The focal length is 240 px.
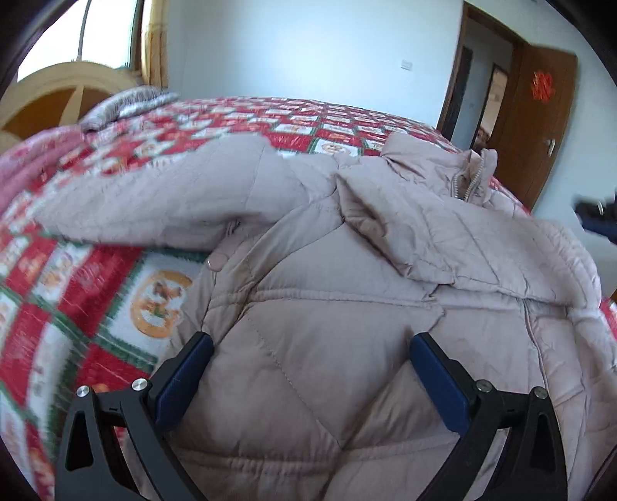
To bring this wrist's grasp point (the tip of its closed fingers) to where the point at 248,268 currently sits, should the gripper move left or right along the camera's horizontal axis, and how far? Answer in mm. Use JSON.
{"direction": "left", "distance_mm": 35}

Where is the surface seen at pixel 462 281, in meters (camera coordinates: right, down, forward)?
(0.104, 0.011, 0.138)

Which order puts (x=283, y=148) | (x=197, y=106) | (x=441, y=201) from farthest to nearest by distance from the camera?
(x=197, y=106)
(x=283, y=148)
(x=441, y=201)

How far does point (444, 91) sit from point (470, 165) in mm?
2116

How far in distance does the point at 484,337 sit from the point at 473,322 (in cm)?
1.3

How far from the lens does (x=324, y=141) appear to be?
397 mm

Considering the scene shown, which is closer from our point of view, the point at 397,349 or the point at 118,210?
the point at 397,349

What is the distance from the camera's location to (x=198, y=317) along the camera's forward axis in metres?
0.114

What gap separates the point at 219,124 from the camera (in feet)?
1.614

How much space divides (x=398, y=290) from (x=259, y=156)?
0.165m

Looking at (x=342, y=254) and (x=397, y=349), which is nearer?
(x=397, y=349)

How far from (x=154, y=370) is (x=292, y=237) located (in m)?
0.117

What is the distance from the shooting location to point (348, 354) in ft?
0.328

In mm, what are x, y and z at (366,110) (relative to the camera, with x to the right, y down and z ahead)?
(287, -806, 1014)

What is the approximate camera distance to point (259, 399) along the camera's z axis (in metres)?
0.084

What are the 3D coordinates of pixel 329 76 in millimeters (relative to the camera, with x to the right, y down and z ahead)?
(159, -1578, 1515)

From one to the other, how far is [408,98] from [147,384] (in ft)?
7.636

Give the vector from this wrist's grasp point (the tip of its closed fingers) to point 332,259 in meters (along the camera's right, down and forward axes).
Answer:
(0.013, -0.038, 0.009)

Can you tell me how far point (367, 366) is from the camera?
0.317 ft

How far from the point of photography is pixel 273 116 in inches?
22.72

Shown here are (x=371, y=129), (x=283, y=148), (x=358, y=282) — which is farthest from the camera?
(x=371, y=129)

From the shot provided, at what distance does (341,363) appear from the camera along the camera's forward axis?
0.317ft

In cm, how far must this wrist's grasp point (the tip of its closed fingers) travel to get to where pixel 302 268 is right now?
3.3

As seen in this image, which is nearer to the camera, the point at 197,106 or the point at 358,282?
the point at 358,282

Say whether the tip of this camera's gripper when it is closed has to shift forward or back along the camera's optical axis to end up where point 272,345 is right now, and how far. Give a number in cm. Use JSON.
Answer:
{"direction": "back", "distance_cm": 2.9}

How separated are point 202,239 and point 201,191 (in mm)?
39

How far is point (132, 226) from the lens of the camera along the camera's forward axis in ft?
0.484
